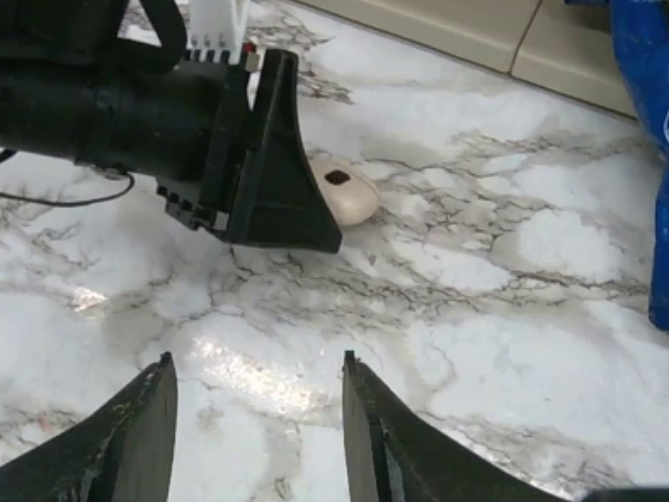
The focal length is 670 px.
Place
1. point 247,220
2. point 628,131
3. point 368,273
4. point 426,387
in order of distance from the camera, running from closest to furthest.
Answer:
point 247,220
point 426,387
point 368,273
point 628,131

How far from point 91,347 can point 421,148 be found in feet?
0.835

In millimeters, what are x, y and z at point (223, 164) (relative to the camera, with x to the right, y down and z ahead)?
(-56, -43, 334)

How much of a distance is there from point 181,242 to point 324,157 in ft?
0.370

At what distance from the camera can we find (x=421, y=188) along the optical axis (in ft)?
1.475

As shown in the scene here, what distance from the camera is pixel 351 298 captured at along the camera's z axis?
42.3cm

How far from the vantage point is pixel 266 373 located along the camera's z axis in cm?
40.6

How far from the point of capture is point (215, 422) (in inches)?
15.57

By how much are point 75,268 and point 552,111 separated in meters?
0.338

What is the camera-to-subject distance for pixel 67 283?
43.3cm

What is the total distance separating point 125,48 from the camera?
1.001 feet

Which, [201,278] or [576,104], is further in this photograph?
[576,104]

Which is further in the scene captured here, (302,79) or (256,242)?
(302,79)

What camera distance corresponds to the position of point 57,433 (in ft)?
1.299

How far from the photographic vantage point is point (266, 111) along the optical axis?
0.338 metres

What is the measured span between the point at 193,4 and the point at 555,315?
0.272 metres

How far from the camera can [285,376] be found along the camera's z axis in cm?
40.5

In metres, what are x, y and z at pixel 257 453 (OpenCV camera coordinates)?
(-0.045, 0.120, 0.388)

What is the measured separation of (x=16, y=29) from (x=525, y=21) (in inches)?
13.02

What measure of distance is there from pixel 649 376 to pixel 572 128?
17.0cm

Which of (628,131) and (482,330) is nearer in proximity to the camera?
(482,330)

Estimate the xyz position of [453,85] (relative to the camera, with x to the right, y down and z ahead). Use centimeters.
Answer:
(8.2, -11.4, 47.8)

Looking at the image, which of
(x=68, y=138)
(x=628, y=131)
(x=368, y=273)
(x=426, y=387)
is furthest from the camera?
(x=628, y=131)
